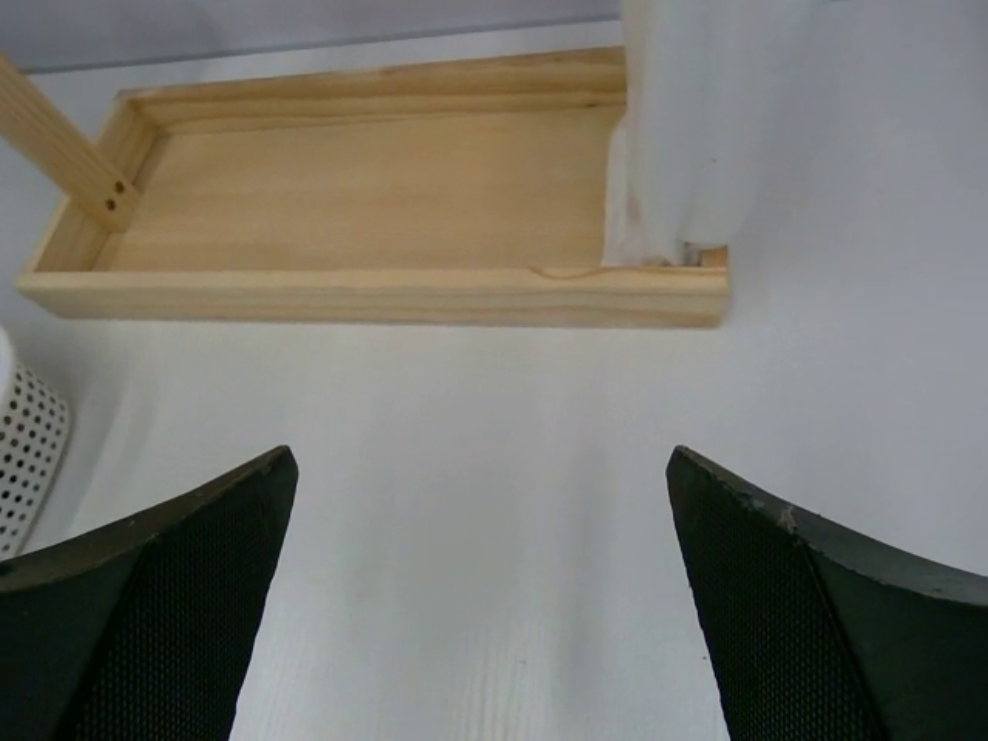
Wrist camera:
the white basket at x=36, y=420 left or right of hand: left
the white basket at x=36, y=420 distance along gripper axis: 17.9 cm
